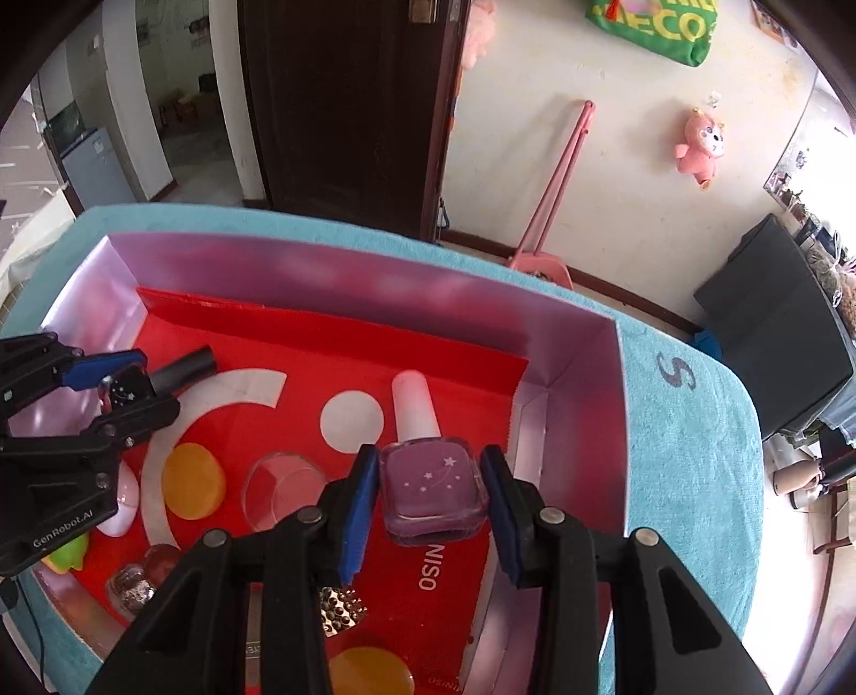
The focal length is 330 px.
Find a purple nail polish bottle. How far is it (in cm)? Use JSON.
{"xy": [432, 488], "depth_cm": 9.9}
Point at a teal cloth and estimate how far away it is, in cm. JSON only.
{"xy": [696, 466], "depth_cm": 15.8}
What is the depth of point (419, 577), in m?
0.12
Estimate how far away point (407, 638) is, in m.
0.11
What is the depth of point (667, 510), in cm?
14.4
